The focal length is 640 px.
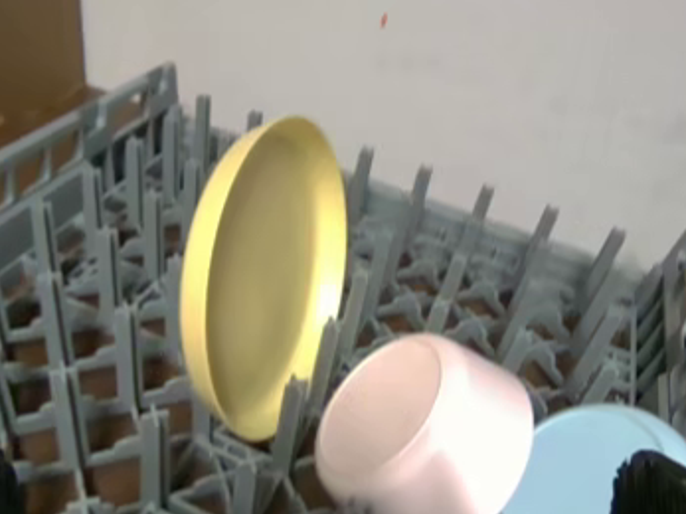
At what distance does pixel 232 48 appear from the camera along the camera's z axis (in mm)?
671

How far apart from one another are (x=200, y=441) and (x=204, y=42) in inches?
18.04

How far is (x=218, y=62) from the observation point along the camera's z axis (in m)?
0.685

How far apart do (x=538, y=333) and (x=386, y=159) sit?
0.246m

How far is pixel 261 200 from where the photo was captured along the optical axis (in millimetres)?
373

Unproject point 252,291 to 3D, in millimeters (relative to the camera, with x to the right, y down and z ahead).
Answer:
(-55, 20, 378)

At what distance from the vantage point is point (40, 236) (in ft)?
1.390

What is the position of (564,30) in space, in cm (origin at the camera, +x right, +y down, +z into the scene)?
(18.7, -19.2, 55.5)

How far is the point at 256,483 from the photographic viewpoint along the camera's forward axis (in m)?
0.295

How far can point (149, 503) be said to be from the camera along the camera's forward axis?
0.341 meters

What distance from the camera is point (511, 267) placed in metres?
0.578

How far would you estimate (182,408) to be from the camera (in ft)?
1.334

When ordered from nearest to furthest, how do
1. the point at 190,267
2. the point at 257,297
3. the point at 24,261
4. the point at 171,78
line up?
the point at 190,267, the point at 257,297, the point at 24,261, the point at 171,78

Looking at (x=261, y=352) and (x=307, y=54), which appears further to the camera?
(x=307, y=54)

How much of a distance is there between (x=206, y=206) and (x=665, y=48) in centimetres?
42.8

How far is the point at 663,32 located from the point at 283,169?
35.3 centimetres

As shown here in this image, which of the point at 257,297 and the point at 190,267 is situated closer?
the point at 190,267

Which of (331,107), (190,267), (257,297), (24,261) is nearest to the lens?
(190,267)

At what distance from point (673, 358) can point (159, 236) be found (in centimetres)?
38.8

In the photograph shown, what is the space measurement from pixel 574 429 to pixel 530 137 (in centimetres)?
34.9

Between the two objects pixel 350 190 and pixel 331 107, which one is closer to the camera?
pixel 350 190

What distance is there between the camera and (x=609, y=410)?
327mm

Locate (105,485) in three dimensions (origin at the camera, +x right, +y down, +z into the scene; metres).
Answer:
(-0.136, 0.130, 0.358)
